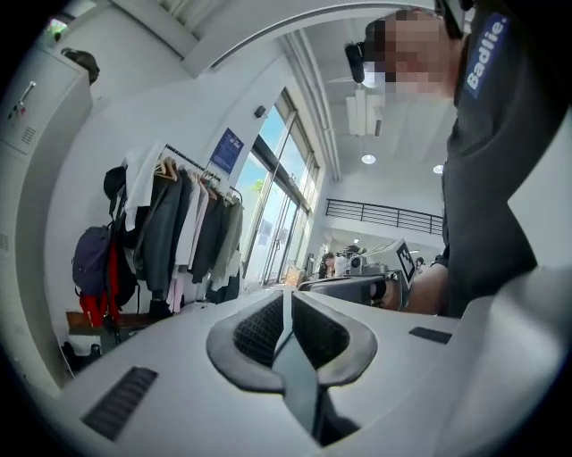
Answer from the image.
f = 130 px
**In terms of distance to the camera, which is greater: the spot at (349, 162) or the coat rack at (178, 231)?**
spot at (349, 162)

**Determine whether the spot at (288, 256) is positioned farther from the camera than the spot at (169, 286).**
Yes.

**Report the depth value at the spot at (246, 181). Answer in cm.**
222

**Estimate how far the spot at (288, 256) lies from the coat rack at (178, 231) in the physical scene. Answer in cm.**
367

